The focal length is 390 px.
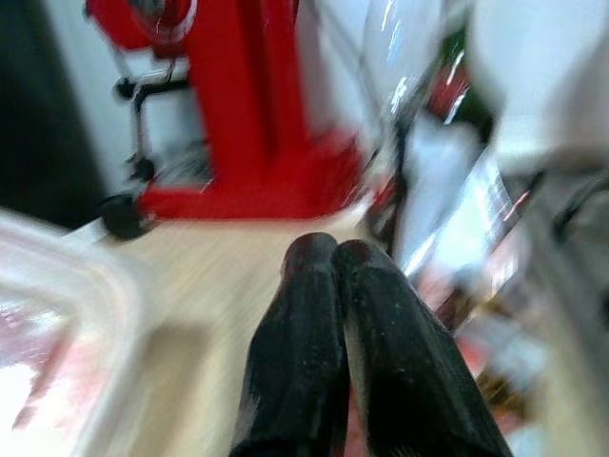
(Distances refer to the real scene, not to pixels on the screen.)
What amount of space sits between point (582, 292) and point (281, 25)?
12.81 inches

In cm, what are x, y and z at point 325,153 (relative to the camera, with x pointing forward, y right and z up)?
(39.0, 2.3, 7.0)

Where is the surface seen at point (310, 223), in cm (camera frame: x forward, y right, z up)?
(39.0, 0.8, -0.1)

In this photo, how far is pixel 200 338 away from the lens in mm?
242

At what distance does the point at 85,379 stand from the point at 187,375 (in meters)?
0.06

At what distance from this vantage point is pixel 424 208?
0.648ft

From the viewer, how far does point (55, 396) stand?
0.21 metres

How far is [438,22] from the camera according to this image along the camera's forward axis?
39.1 cm

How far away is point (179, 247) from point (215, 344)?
17.6 centimetres

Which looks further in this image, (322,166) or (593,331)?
(322,166)

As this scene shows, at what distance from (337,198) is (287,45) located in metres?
0.16

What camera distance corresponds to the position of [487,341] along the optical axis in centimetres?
15.1

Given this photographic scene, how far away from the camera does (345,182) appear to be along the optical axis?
0.41 metres

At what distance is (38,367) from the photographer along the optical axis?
235 mm

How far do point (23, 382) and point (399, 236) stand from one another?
0.773 ft

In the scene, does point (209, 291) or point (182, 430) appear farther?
point (209, 291)

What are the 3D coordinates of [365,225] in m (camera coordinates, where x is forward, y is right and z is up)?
(0.348, 0.057, -0.003)

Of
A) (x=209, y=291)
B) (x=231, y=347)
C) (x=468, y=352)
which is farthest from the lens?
(x=209, y=291)

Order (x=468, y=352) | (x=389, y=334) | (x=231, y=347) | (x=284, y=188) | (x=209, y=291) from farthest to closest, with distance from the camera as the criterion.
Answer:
1. (x=284, y=188)
2. (x=209, y=291)
3. (x=231, y=347)
4. (x=468, y=352)
5. (x=389, y=334)

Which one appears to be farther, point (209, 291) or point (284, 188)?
point (284, 188)

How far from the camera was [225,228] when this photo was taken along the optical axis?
409 mm

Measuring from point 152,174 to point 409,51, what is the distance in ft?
1.15

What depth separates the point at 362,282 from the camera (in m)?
0.07
